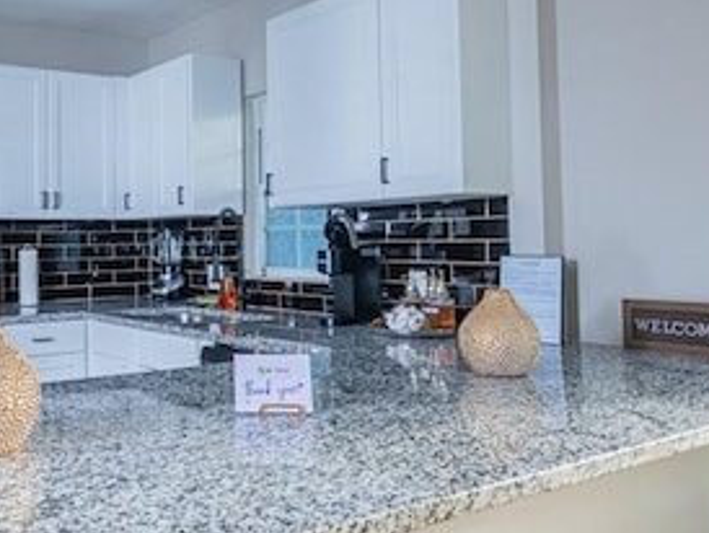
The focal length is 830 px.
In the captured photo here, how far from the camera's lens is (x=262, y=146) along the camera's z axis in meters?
4.04

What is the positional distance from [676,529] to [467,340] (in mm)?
601

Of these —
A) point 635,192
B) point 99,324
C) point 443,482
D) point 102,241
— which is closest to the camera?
point 443,482

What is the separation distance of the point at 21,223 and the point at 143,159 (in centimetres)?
80

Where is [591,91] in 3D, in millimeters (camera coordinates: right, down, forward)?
(719, -543, 2579)

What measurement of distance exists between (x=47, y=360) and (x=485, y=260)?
2.18 m

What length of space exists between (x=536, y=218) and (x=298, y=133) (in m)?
1.02

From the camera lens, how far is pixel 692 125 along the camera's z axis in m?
2.33

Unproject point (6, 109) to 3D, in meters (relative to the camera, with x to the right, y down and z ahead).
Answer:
(-1.80, -0.81, 4.08)

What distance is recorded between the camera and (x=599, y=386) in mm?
1837

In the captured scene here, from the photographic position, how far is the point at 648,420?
150 cm

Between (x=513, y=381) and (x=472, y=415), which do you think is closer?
(x=472, y=415)

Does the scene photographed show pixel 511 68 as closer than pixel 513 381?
No

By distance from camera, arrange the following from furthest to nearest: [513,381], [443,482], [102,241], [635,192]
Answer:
[102,241] → [635,192] → [513,381] → [443,482]

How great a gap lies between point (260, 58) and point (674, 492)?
2795 mm

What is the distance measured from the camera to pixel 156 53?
477cm

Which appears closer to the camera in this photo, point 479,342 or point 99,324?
point 479,342

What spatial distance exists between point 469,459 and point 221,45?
11.2ft

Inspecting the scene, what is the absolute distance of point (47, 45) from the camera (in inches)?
177

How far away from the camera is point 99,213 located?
447 centimetres

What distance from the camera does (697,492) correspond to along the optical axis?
2.00m

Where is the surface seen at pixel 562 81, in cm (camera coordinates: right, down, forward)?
(65, -59, 265)

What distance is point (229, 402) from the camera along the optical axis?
5.39 feet
